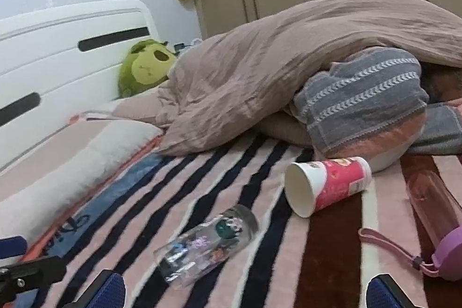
If this photo were flipped top-to-bottom, which side of the green plush toy would the pink paper cup be on: left or right?
Right.
Suppose the image is mirrored so that its left and right trade places. Is the white headboard at (39, 68) then on the right or left side?
Right.
In an upside-down mirrored copy of this picture, flipped only top to bottom, which half holds the green plush toy: right or left?
Left.
Working up from the photo's lower edge, would the green plush toy be met later than the pink paper cup?
Yes.
Gust hitting the pink paper cup on its centre-facing side: would it move right or left in the photo?
Right.
